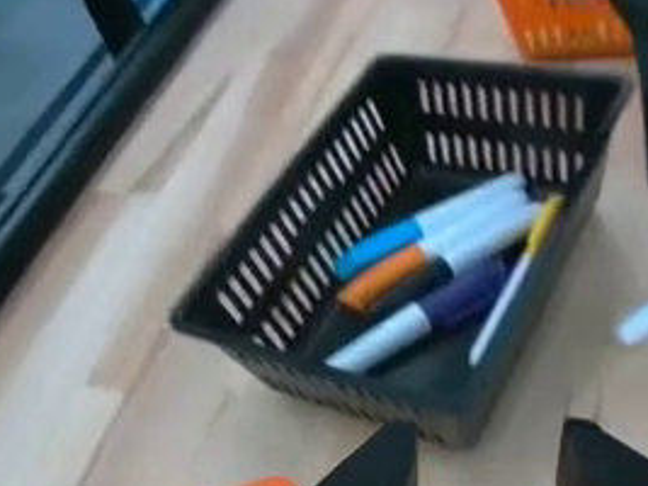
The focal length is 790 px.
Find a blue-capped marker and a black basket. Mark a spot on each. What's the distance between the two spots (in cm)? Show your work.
Blue-capped marker: pixel (411, 229), depth ≈ 32.2 cm
Black basket: pixel (440, 122), depth ≈ 33.9 cm
Gap in the image plane ≈ 5.0 cm
Depth gap = 33.9 − 32.2 = 1.7 cm
Distance = √(gap in the image plane² + depth gap²) = √(5.0² + 1.7²) = 5.3 cm
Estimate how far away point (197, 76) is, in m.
0.466
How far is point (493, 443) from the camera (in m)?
0.267
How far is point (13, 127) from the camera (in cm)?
224.5
